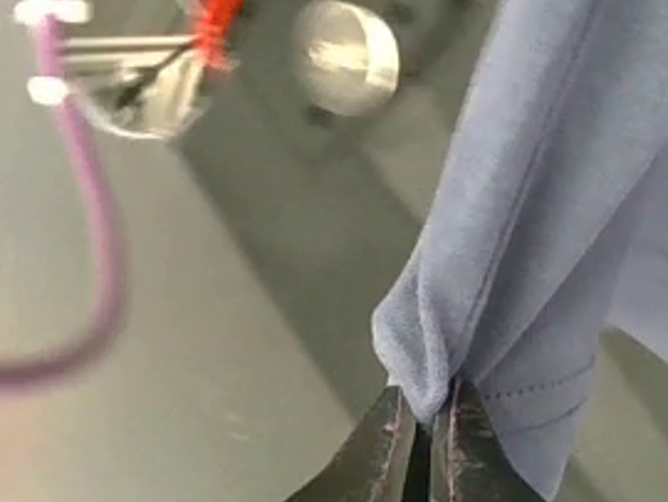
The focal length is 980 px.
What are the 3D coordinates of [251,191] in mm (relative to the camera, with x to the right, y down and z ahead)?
(-25, -18, 307)

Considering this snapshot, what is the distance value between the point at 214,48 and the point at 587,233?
7.01 inches

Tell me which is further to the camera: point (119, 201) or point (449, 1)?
point (119, 201)

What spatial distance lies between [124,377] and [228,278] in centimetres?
7.7

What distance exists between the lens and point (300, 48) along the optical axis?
0.922 ft

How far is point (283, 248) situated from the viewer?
0.995ft

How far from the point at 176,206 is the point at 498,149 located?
0.200 metres

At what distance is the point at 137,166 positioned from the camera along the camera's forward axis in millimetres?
343

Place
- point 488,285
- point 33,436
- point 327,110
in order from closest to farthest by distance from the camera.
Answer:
point 488,285
point 327,110
point 33,436

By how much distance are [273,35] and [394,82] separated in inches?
1.81

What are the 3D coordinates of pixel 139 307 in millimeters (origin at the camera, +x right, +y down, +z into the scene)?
(-68, 20, 359)

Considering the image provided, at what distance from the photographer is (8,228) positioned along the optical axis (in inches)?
16.01

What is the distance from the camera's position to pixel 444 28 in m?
0.246

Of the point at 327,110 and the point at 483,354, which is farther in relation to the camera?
the point at 327,110

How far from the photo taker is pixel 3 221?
408 millimetres

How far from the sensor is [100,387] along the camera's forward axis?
386mm

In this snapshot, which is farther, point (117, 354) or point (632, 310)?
point (117, 354)

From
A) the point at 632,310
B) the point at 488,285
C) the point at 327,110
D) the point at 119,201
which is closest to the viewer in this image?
the point at 488,285

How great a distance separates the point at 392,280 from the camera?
0.276m

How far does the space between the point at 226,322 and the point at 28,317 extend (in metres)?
0.118

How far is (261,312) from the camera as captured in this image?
1.036 feet

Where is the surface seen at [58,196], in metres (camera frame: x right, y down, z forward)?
(-0.101, -0.020, 0.379)
